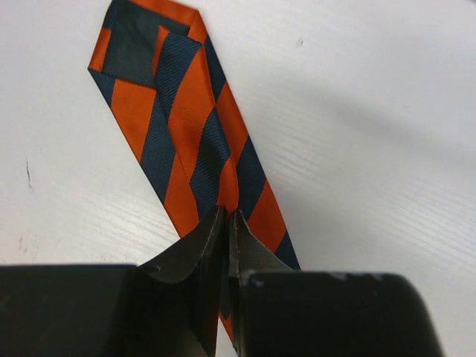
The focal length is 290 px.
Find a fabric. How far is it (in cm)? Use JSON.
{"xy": [156, 70], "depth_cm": 16.7}
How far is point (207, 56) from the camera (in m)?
0.16
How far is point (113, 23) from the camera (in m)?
0.16
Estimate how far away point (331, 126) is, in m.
0.17
